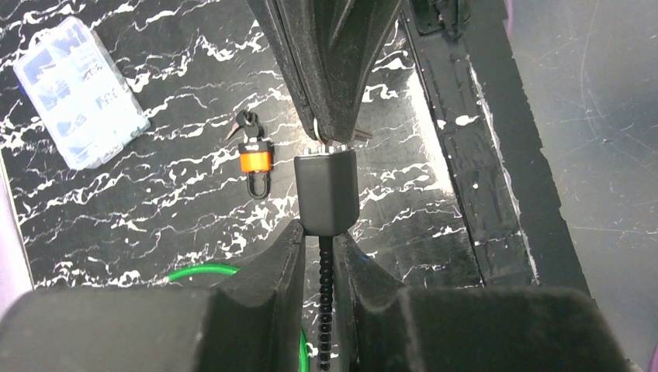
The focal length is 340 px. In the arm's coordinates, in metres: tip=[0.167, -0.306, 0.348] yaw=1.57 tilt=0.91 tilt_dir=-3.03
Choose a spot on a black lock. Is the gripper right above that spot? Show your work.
Black lock: pixel (325, 168)
Spot straight below the gripper: (317, 229)
Gap right in the image ≈ 0.007 m
Gap up in the image ≈ 0.025 m
Image right, in the arm's axes = (cos(yaw), sin(yaw)) = (cos(1.57), sin(1.57)) = (0.001, 1.000)
Image up, in the arm's axes = (-sin(yaw), cos(yaw)) = (-1.000, 0.001)
Move = gap right * image right + gap up * image up = 0.007 * (0.001, 1.000) + 0.025 * (-1.000, 0.001) = (-0.025, 0.007) m
Target = tip + move = (0.167, -0.306) + (-0.025, 0.007) = (0.142, -0.299) m
Distance to move = sqrt((-0.025)^2 + 0.007^2) = 0.026 m
Lined up (within 0.02 m)? 0.026 >= 0.02, so no
